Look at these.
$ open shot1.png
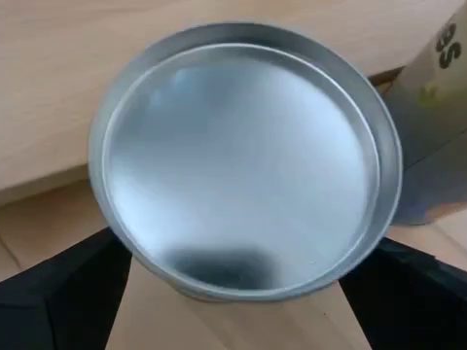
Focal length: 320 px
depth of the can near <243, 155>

0.082 metres

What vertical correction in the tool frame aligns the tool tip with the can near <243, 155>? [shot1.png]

up: 0.032 metres

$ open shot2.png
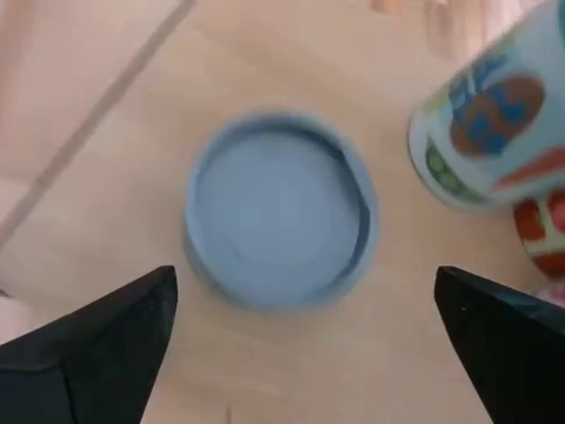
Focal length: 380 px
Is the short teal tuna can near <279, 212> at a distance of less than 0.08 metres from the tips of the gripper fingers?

yes

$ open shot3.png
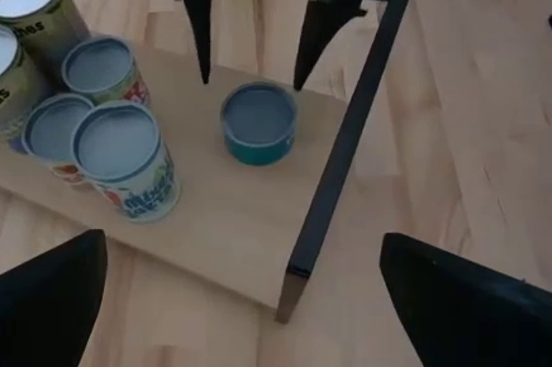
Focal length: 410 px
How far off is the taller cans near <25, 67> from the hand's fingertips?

0.292 metres

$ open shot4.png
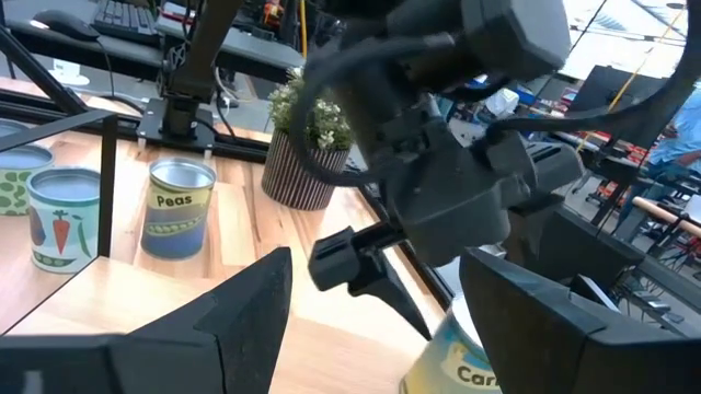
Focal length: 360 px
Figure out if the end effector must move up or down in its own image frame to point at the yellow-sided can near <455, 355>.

down

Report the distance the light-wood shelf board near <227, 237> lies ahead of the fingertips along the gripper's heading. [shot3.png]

0.197 metres

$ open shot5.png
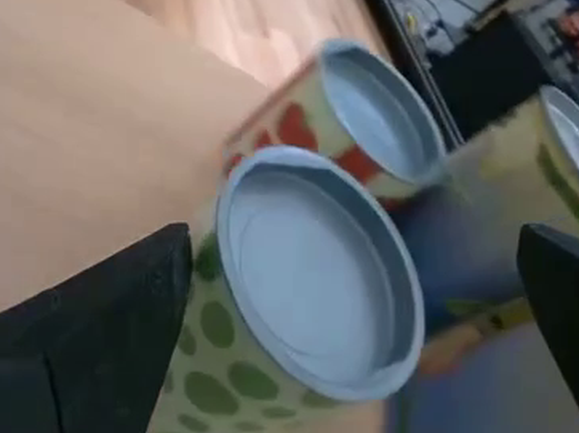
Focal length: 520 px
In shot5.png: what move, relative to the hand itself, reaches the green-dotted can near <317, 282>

left: 0.010 metres / down: 0.018 metres / forward: 0.012 metres

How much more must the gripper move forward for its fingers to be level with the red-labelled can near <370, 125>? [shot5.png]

0.086 metres

